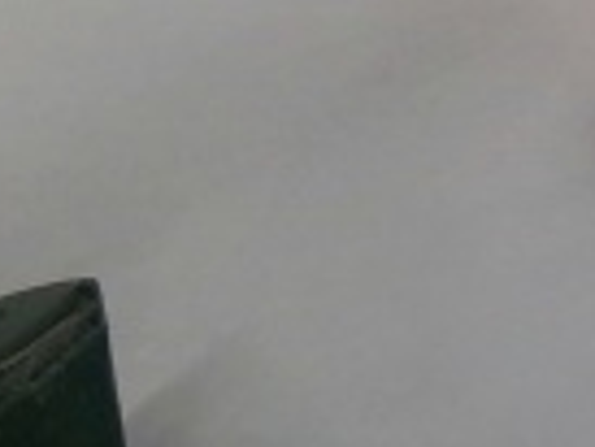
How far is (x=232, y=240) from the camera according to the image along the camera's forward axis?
0.118 metres

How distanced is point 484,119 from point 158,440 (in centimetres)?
5.6

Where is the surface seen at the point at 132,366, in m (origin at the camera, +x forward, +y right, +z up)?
(0.112, -0.018, -0.016)

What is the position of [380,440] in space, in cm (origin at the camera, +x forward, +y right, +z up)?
(10.3, 0.9, -2.4)

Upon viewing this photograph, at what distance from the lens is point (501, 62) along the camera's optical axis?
0.413 ft

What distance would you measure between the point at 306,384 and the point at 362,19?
0.052m

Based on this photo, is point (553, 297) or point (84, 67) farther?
point (84, 67)

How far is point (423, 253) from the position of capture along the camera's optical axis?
0.114m

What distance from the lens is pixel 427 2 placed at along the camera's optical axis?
13.2 centimetres

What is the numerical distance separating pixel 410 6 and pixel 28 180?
54 mm

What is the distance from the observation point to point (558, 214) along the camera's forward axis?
0.113 meters

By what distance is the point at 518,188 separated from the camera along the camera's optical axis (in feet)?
0.381

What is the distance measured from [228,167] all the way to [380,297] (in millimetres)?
26

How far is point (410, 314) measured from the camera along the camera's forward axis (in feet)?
0.360

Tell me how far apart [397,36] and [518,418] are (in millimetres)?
55

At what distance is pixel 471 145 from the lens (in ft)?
0.394

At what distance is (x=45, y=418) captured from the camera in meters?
0.080

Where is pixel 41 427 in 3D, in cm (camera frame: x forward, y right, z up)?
(8.0, -2.0, -1.6)

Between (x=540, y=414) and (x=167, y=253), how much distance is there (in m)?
0.048

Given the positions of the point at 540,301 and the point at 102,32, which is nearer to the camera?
the point at 540,301
